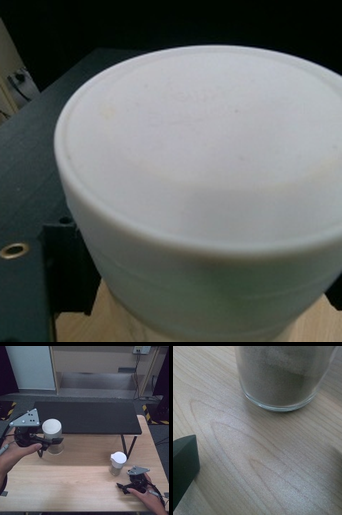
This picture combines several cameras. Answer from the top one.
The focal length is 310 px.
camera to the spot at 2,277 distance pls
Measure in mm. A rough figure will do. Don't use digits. sixty-one millimetres
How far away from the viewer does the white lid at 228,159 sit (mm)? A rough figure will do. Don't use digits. fifty-nine millimetres
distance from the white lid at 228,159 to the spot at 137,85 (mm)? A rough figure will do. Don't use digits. thirty millimetres
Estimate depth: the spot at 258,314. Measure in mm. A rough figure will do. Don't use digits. fifty-nine millimetres
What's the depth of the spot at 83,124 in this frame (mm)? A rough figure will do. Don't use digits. sixty-five millimetres
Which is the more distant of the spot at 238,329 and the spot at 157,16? the spot at 157,16
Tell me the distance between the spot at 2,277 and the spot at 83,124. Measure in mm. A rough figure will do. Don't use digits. thirty-five millimetres
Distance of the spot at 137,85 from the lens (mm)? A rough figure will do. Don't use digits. seventy-four millimetres
